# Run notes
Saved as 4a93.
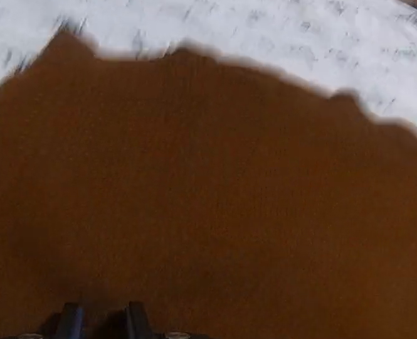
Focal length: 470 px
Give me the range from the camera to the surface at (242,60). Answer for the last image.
37 centimeters
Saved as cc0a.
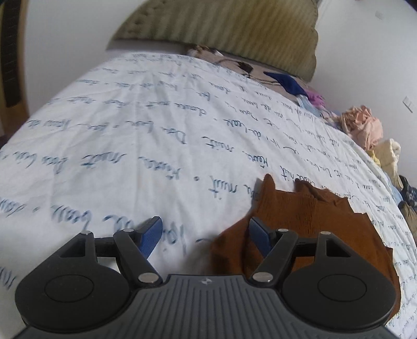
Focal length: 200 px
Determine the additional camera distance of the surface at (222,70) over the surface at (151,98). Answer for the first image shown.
5 centimeters
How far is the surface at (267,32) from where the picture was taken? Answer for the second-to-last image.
44 centimeters
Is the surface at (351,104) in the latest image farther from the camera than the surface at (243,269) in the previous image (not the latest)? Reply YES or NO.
YES
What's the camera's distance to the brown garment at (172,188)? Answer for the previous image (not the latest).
21 centimeters
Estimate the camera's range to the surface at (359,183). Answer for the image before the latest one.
27 centimeters
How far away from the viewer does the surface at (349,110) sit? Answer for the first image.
35 centimeters
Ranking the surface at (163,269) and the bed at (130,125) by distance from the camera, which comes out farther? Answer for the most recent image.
the bed at (130,125)
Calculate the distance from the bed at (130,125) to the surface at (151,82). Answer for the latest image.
15 centimeters
